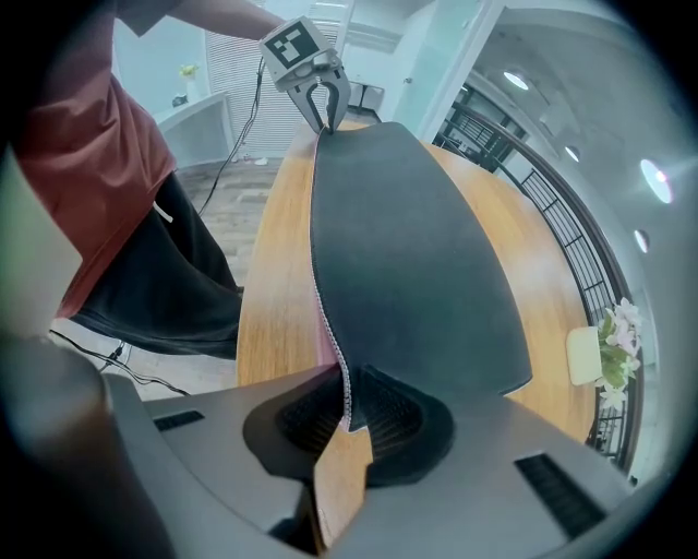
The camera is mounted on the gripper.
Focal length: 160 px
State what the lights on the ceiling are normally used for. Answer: lighting the room
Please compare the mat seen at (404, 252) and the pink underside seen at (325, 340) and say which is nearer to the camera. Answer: The pink underside
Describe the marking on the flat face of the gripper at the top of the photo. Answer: black and white square marker
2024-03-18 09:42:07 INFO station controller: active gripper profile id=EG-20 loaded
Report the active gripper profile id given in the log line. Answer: The active gripper profile id is EG-20.
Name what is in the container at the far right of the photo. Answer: pink and white flowers
